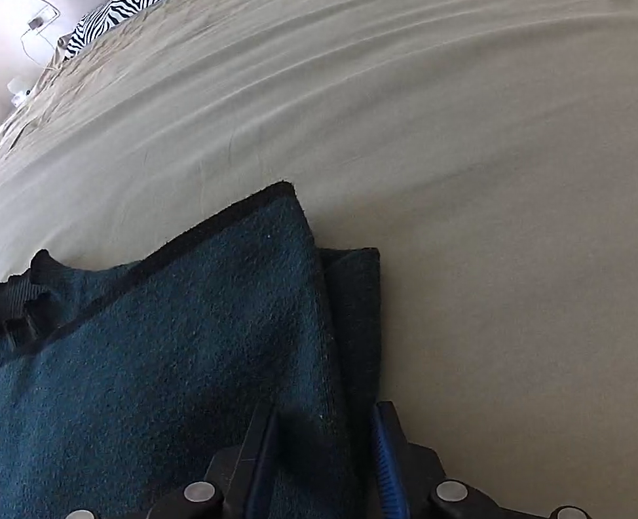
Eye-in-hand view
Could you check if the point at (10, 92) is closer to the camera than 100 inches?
Yep.
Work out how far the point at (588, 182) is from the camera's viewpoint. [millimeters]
132 millimeters.
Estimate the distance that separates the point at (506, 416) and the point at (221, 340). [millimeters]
100 millimeters.
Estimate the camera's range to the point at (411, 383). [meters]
0.123 meters.
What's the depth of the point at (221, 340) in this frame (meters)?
0.141 meters.
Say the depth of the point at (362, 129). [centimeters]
19.2 centimeters.
